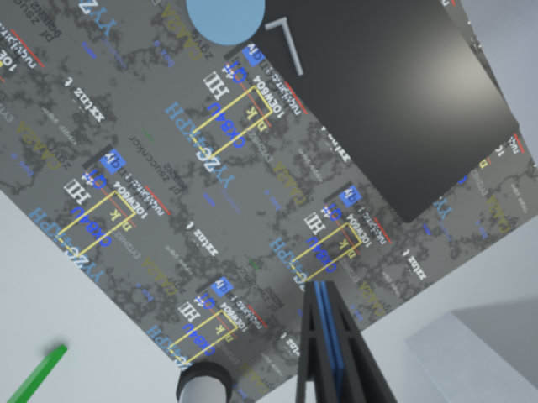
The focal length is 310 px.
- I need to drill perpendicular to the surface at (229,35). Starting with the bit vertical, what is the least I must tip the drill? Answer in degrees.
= 0
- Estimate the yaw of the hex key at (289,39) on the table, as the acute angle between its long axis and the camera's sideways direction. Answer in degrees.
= 69
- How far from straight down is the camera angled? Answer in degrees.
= 15
